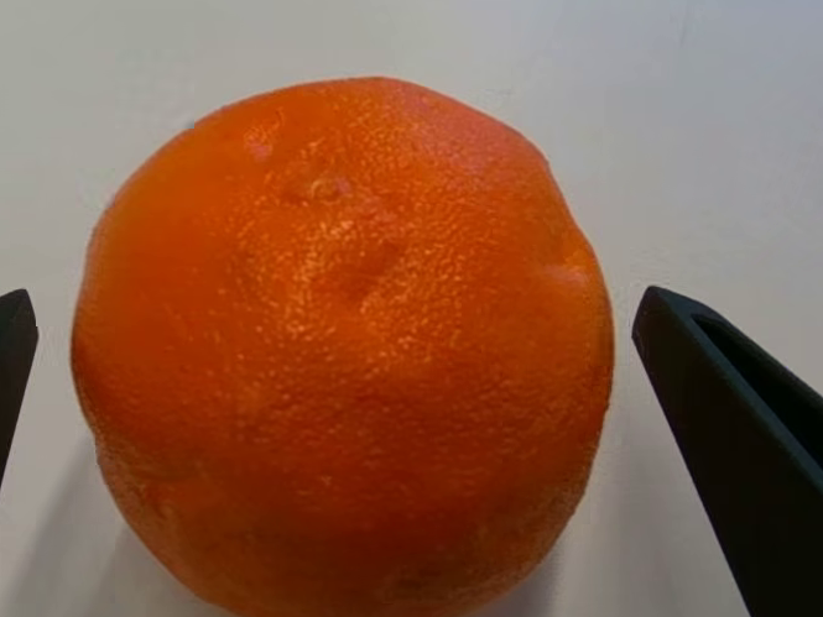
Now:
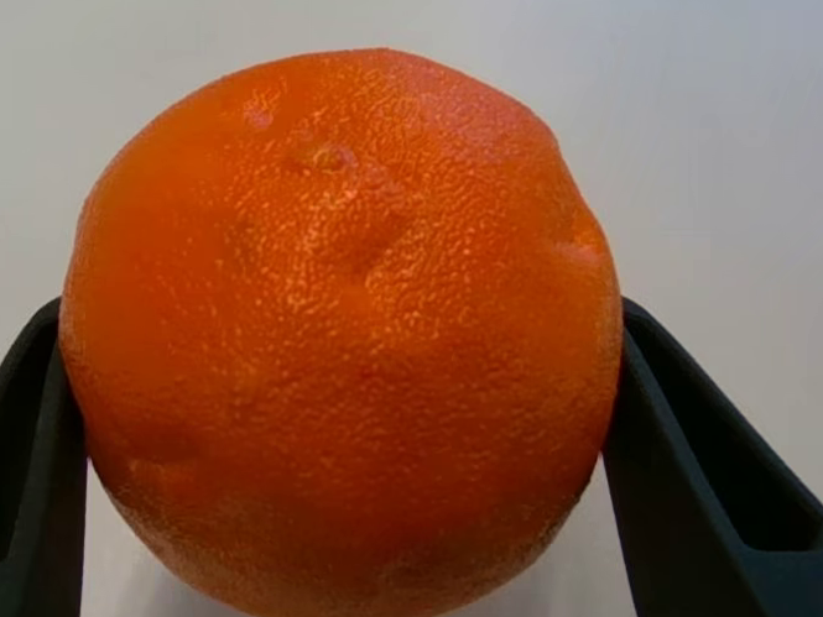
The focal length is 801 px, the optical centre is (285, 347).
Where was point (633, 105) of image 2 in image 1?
[650, 49]
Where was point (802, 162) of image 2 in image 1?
out of view
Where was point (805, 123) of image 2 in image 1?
out of view
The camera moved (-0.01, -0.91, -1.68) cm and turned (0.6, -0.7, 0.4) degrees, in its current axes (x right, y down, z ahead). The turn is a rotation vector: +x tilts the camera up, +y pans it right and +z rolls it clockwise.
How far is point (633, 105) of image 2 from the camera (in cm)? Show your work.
Match in image 1: (650, 49)
Lens distortion: small
Corrected for the turn = (650, 49) rotated by (-0.6, 0.7, -0.4) degrees = (658, 54)
Parallax in y = 54 - 105 = -51 px
Pixels from centre = 54 - 347 = -293 px
Depth = (focal length × move down - pixels from centre × move ahead) / parallax = (801 × (-0.91) - (-293) × (-1.68)) / (-51) = (-728.91 - 492.24) / (-51) = -1221.15 / (-51) = 23.9 cm
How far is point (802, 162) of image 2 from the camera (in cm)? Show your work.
Match in image 1: out of view, so can't triangulate
Depth by eye ≈ 21.5 cm
